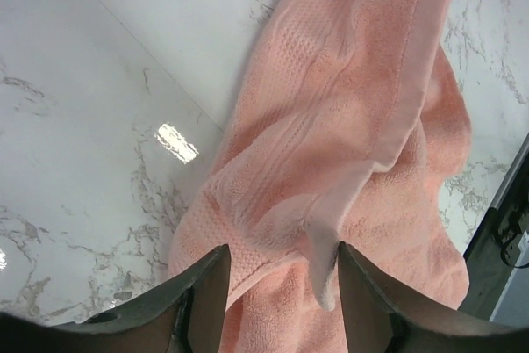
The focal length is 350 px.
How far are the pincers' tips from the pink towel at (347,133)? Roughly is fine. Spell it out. eleven centimetres
